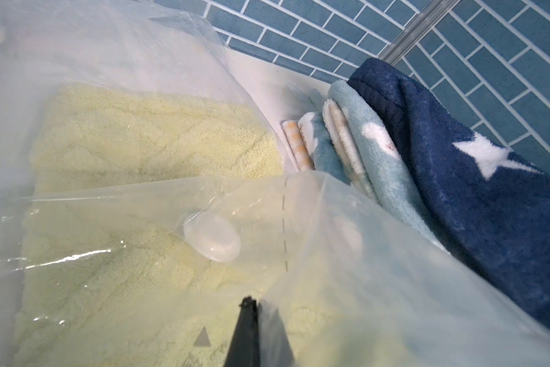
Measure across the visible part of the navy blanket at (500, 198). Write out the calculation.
Physical size: about 12.3 cm
Edge pixels: (455, 256), (529, 163)
Size in the image = sqrt((529 - 455)^2 + (256 - 163)^2) = 119 px
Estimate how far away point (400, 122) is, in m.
0.306
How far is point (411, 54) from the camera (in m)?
0.647
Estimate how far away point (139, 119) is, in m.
0.248
